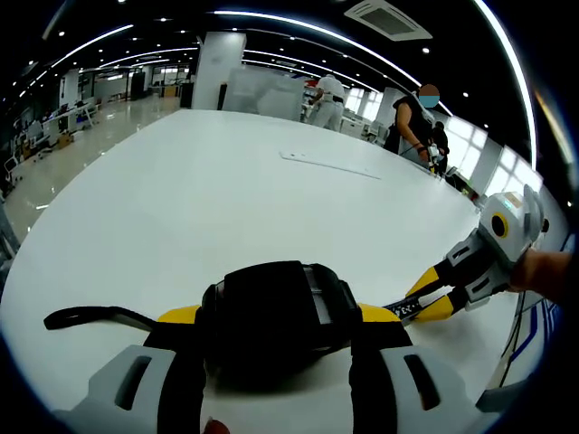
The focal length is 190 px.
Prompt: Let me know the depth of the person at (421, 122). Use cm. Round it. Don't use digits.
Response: one hundred nine centimetres

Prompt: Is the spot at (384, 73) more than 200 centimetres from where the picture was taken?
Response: yep

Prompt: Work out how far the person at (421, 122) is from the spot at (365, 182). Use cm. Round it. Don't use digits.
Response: one hundred twenty-nine centimetres

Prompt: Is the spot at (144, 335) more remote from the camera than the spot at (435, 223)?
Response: nope

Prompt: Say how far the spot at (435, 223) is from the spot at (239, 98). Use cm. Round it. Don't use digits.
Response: one hundred five centimetres

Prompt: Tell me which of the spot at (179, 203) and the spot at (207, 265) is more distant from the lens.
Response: the spot at (179, 203)

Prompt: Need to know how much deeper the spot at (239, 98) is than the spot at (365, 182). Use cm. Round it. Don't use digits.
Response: forty-two centimetres

